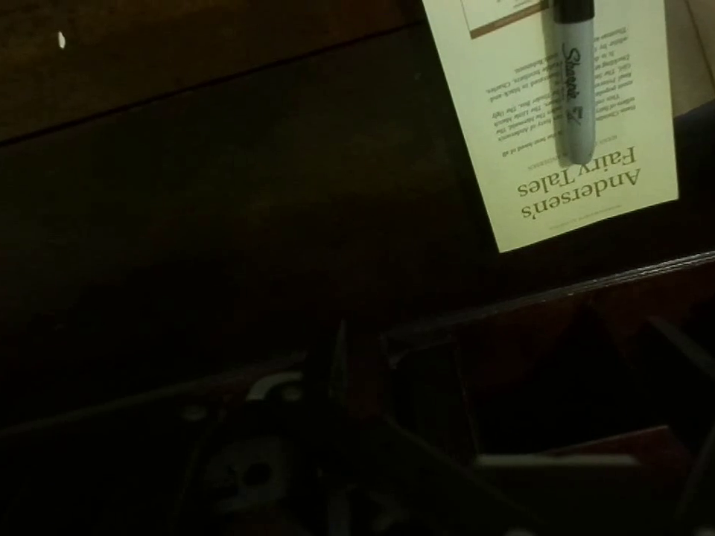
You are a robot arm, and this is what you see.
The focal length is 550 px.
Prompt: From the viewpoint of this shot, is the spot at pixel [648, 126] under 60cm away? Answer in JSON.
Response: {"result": true}

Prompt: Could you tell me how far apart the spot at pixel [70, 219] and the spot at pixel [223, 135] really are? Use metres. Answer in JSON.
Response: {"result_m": 0.127}

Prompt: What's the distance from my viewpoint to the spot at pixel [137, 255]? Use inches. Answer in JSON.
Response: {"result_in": 16.1}

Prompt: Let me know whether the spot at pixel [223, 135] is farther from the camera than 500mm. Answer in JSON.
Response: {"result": false}

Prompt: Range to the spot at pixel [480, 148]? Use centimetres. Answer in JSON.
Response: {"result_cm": 35.0}

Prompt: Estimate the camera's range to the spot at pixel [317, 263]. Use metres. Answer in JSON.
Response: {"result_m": 0.416}

